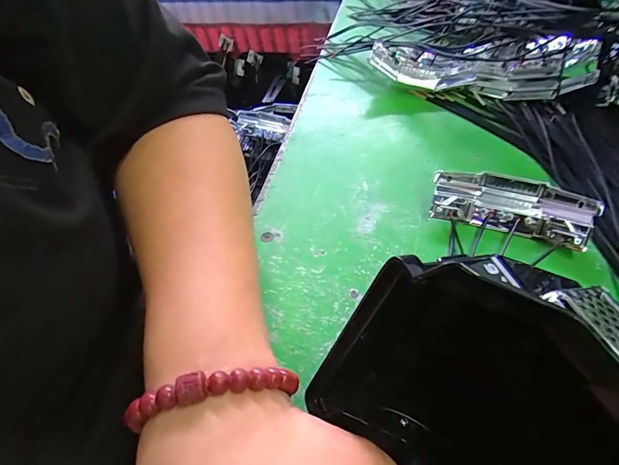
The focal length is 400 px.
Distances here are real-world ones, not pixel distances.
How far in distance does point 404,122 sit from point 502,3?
0.125 meters

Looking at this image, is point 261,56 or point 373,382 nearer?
point 373,382

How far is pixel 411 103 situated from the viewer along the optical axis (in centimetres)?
37.5

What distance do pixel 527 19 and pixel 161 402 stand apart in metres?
0.382

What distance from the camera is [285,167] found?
0.338m

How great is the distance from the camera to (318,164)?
33.9cm

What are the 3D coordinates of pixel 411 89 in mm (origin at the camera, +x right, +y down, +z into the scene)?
(98, -137, 380)

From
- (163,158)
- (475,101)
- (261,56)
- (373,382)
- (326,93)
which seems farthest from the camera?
(261,56)

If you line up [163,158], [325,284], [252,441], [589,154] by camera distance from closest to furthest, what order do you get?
[252,441], [163,158], [325,284], [589,154]

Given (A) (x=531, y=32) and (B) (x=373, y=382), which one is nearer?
(B) (x=373, y=382)

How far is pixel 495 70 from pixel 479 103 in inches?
1.16

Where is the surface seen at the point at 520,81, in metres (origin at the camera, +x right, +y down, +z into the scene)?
(0.186, -0.134, 0.350)

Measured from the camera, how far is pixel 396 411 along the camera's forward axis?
188 mm

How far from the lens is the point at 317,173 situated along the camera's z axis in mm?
330

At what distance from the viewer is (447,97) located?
14.63 inches

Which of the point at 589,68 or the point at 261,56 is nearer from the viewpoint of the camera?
the point at 589,68

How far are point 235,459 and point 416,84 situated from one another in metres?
0.350

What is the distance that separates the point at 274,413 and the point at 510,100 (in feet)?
1.118

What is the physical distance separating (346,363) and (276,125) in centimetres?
50.4

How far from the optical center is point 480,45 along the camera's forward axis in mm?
344

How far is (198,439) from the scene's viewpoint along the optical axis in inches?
5.29

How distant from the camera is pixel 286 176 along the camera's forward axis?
33.1 cm

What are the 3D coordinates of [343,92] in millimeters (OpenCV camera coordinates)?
(34, -141, 400)
